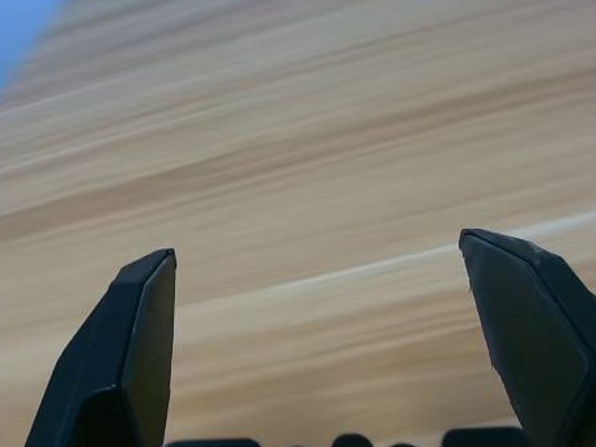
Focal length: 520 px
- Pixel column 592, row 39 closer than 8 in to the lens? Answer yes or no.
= No.
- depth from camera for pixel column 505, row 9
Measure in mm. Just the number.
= 362
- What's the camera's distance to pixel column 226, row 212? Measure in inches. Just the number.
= 10.4
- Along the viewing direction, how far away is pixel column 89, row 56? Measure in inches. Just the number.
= 19.8
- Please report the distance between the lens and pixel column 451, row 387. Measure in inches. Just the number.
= 6.7
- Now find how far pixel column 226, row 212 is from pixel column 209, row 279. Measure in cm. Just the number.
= 4.5
